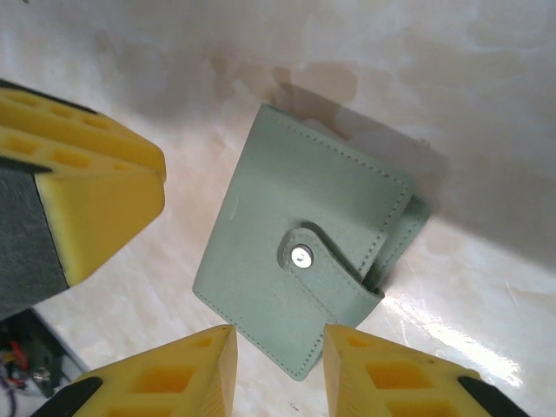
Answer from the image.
the table at x=486, y=78 → pixel x=213, y=295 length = 15.0 centimetres
pixel x=132, y=57 distance to camera = 19.6 centimetres
range to pixel x=17, y=152 = 9.0 centimetres
3D distance between the wallet at x=287, y=216 and pixel x=461, y=106 = 7.5 centimetres
depth reading for the table at x=486, y=78 = 11.1 centimetres
closest between pixel x=506, y=393 and pixel x=262, y=332 = pixel x=506, y=393
the wallet at x=287, y=216 compared to pixel x=213, y=295, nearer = the wallet at x=287, y=216
